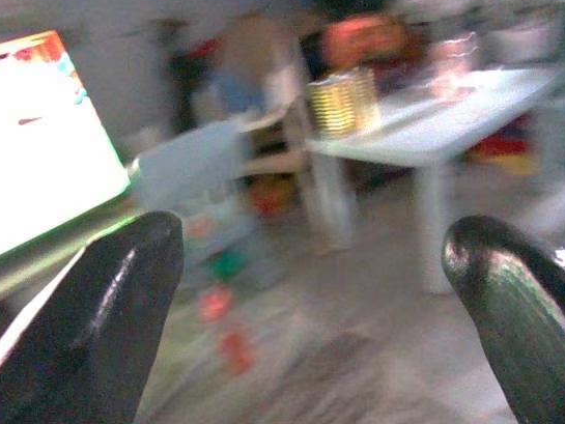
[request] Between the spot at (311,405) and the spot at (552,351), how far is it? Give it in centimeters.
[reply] Around 105.3 cm, point to point.
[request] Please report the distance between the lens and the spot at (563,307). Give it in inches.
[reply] Estimated at 2.5 in.
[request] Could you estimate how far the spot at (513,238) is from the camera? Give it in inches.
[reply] 3.0 in.
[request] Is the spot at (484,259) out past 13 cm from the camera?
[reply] No.
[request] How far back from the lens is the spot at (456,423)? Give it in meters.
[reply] Maybe 0.898 m.
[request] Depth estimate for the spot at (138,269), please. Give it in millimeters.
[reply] 75 mm from the camera.
